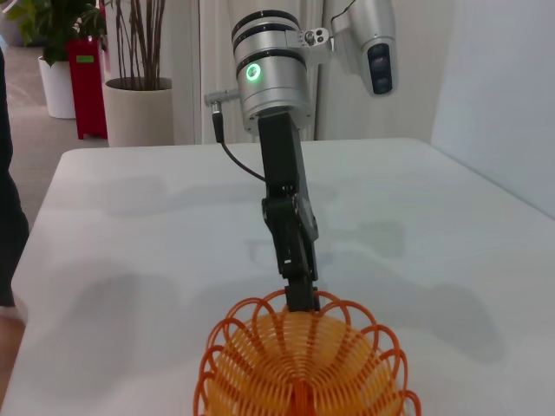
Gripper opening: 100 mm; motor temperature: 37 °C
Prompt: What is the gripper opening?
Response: 100 mm

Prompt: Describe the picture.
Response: A silver and black robot arm with a glowing green light reaches down to an orange woven basket on a white table, with potted plants in the background.

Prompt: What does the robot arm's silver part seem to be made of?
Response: Metal, by the look of it.

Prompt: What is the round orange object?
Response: It is a woven basket with a looped rim.

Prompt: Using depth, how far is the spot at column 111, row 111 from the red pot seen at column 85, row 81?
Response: Around 0.78 metres.

